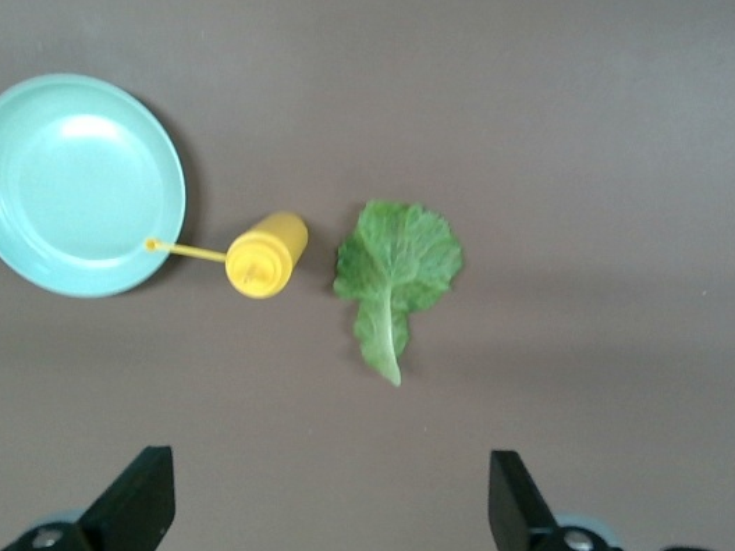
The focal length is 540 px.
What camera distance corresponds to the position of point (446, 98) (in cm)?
49.4

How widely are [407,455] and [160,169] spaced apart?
15.04 inches

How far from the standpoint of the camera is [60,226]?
1.688 feet

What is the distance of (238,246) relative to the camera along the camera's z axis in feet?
1.234

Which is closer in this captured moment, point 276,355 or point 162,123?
point 162,123

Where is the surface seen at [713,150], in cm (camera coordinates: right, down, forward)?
(33.0, -11.9, 50.5)

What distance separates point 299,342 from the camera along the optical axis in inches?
21.60

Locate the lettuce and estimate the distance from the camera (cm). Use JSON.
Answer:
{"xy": [397, 266], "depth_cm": 50.9}

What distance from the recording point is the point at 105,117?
490 mm

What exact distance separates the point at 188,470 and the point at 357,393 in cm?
20.3

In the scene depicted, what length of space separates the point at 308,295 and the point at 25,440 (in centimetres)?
34.4

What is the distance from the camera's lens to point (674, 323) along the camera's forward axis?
0.544 m

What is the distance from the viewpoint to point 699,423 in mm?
569

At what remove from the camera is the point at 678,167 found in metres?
0.508

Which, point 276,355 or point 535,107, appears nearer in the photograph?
point 535,107

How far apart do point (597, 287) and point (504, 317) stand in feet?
0.320

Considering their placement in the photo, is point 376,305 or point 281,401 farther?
point 281,401

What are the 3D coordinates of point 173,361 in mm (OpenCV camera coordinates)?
(-198, 87, 553)
